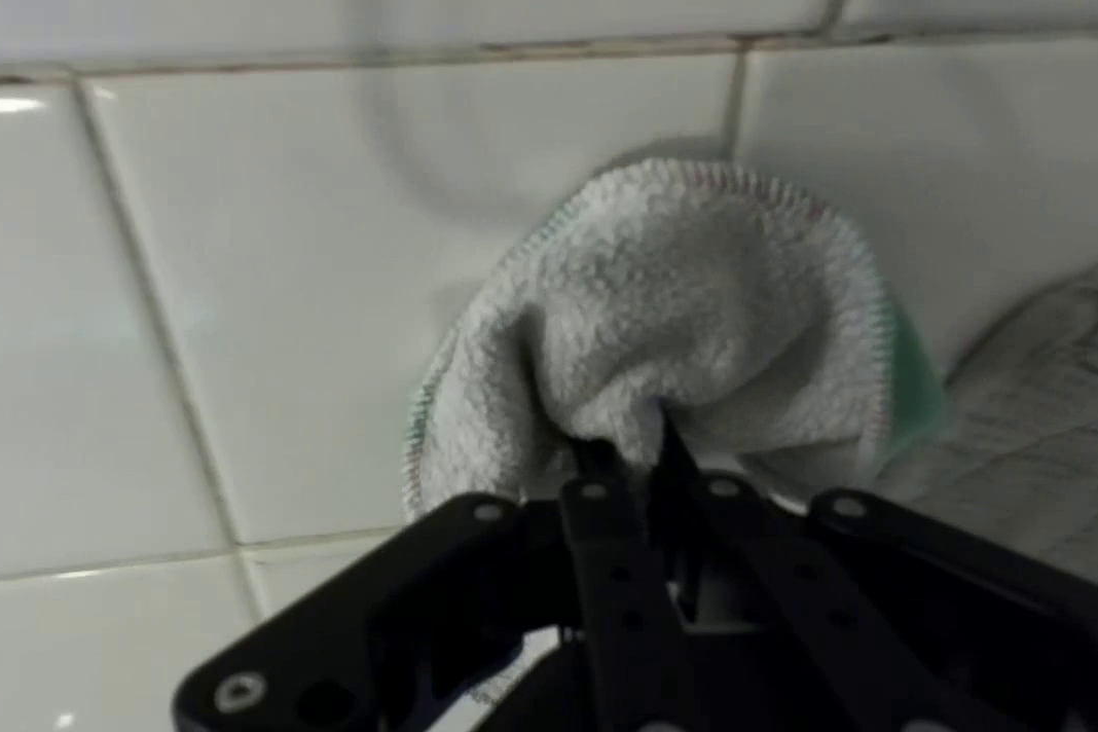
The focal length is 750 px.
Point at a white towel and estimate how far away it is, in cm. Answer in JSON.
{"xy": [675, 289], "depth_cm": 14.4}
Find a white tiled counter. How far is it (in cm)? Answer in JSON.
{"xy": [284, 331], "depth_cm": 14.8}
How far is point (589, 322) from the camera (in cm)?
14.4
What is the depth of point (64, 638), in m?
0.19
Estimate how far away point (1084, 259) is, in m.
0.17
